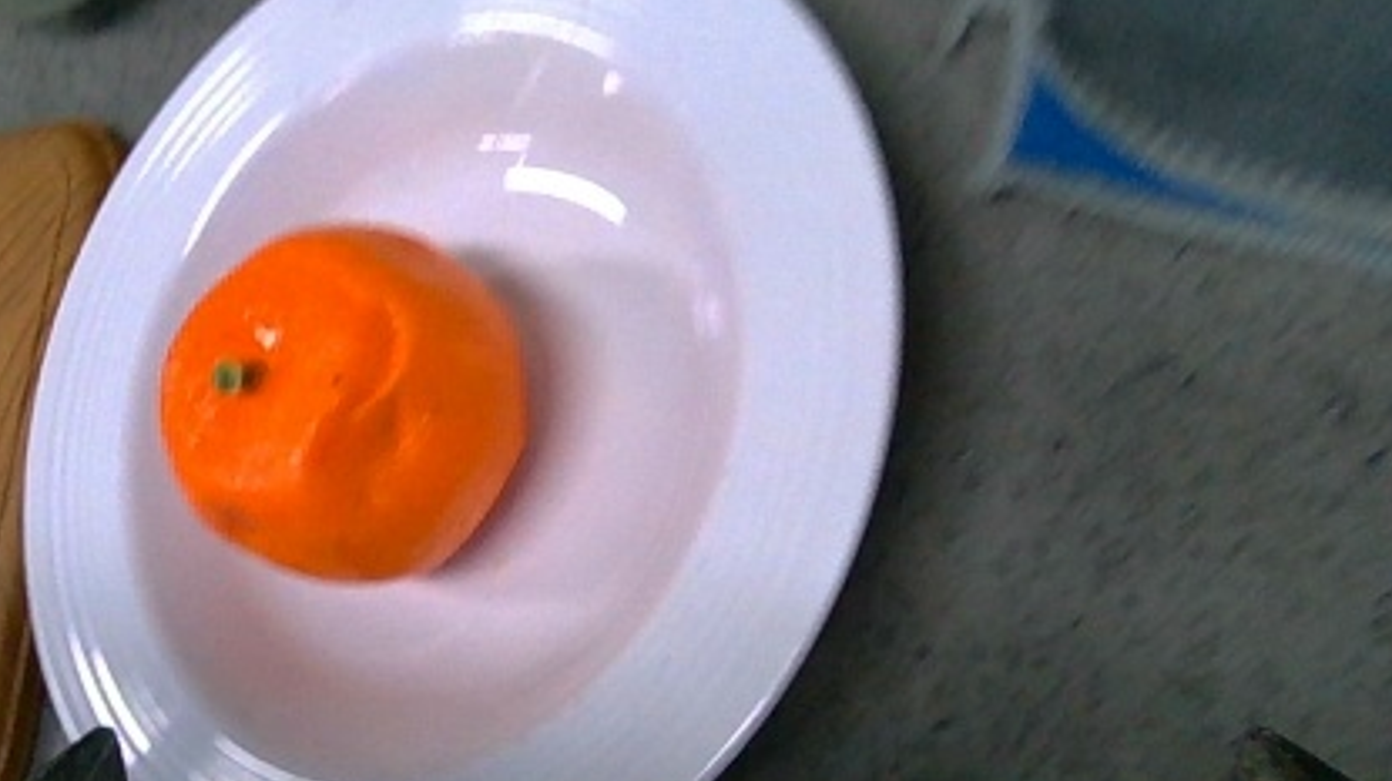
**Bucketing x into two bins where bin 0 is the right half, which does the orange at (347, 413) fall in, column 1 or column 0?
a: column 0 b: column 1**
b: column 1

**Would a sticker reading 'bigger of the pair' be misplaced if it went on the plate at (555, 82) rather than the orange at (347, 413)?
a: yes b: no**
b: no

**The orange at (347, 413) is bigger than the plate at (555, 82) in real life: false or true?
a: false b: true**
a: false

